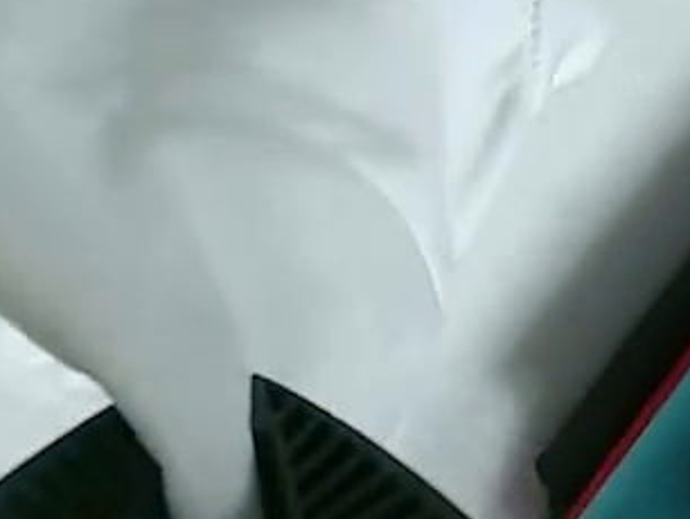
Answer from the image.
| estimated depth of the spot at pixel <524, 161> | 24.6 centimeters |
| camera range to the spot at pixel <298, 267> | 21.6 centimeters |
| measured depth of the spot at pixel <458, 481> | 25.6 centimeters |
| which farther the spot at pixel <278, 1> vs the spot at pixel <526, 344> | the spot at pixel <526, 344> |
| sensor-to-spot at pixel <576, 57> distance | 24.4 centimeters |
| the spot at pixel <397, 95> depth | 22.3 centimeters |
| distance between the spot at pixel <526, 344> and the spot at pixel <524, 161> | 4.5 centimeters |
